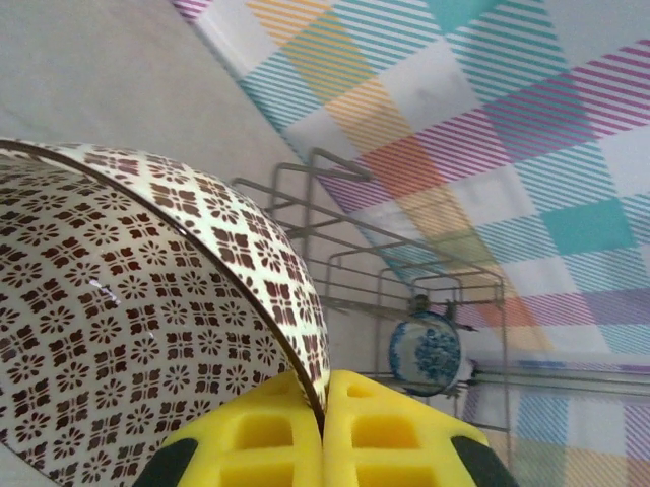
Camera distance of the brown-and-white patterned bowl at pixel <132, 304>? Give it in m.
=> 0.140 m.
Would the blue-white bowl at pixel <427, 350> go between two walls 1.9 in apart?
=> No.
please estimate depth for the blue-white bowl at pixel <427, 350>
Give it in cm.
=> 59.7 cm.
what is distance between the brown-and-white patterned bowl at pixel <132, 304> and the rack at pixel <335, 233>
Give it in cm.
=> 48.4 cm.
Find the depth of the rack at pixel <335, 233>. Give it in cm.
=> 61.4 cm.
